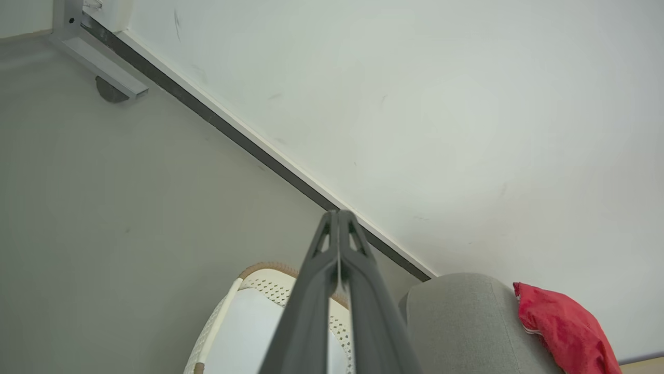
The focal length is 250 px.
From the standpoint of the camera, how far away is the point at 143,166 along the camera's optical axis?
531 millimetres

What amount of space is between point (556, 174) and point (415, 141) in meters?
0.386

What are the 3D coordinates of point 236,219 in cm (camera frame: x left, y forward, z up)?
(23.3, 61.6, -5.2)

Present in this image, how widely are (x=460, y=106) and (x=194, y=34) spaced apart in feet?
2.133

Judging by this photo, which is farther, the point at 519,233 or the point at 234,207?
the point at 519,233

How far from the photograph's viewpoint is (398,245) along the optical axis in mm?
914

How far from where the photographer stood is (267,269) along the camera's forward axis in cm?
43.5

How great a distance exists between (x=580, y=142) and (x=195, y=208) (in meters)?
0.923

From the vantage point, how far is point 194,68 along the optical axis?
631 millimetres

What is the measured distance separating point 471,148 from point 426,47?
0.906 ft

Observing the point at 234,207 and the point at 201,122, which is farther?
the point at 201,122

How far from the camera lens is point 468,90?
56.6cm

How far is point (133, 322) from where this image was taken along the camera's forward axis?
15.21 inches

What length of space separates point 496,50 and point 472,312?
56.2 cm

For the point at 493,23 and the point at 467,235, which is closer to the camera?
the point at 493,23

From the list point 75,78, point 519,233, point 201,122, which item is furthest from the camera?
point 519,233

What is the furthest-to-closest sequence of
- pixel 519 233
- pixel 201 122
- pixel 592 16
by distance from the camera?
pixel 519 233 > pixel 201 122 > pixel 592 16

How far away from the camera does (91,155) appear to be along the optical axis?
471 millimetres

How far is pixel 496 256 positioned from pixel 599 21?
27.33 inches

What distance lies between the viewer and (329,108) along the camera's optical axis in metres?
0.644

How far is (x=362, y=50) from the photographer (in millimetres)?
551

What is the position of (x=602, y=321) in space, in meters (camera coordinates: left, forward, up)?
(-1.144, 1.001, -0.520)

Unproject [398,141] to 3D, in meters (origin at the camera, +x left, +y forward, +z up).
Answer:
(-0.176, 0.671, 0.151)
